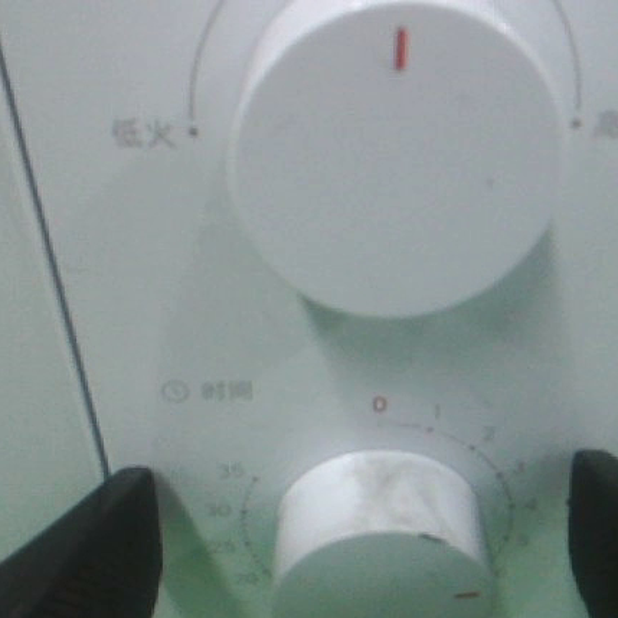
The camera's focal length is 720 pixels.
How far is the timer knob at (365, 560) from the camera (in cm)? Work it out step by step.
True size ≈ 3.4 cm
Endpoints: (274, 560), (489, 560)
Apparent size = 489 - 274 = 215 px
Depth = focal length × true size / apparent size = 720 × 3.4 / 215 = 11.4 cm
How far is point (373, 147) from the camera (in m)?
0.077
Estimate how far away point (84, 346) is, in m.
0.108
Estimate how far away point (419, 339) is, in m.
0.109
